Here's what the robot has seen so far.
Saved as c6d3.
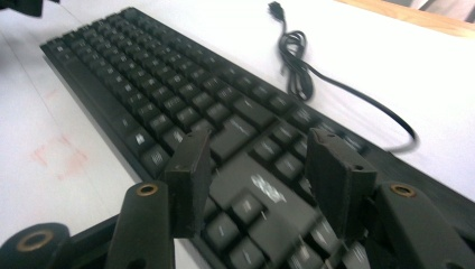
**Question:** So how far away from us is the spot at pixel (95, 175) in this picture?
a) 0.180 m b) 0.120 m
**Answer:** a

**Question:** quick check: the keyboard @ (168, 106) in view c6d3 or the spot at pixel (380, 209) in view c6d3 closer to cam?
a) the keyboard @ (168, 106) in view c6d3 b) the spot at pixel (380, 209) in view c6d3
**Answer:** b

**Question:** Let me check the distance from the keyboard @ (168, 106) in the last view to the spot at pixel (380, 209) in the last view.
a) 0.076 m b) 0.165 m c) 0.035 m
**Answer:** b

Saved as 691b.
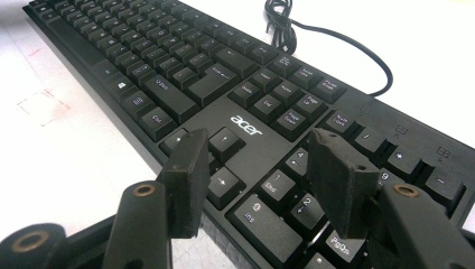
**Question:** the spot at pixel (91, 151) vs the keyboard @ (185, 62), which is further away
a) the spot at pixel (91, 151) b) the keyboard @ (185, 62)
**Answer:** b

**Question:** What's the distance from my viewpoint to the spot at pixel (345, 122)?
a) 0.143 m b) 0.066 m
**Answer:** a

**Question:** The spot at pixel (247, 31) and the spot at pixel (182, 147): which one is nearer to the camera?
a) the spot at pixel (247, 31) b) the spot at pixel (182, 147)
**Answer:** b

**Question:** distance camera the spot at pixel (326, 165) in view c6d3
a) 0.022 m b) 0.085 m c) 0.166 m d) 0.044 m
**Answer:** b

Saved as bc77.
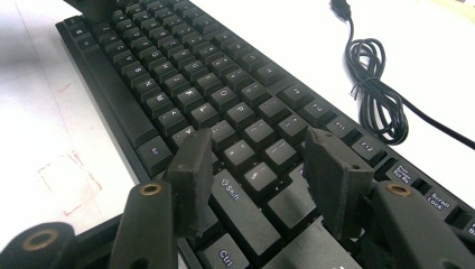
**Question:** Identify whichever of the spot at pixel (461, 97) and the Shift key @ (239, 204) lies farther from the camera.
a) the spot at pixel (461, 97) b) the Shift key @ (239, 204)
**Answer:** a

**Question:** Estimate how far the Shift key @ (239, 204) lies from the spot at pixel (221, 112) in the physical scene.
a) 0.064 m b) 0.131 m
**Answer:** a

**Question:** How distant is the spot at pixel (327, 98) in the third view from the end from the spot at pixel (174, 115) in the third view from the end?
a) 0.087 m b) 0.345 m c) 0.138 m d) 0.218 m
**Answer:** c

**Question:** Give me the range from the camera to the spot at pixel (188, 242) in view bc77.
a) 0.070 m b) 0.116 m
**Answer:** b

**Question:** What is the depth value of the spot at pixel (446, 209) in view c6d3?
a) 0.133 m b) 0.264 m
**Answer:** a

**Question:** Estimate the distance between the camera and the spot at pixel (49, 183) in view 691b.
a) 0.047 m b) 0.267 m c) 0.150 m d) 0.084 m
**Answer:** c

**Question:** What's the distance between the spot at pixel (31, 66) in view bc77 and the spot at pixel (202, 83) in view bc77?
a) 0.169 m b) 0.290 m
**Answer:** a

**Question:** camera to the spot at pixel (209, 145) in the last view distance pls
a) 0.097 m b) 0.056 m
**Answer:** a

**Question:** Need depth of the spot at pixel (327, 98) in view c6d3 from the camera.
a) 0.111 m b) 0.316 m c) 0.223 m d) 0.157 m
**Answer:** c

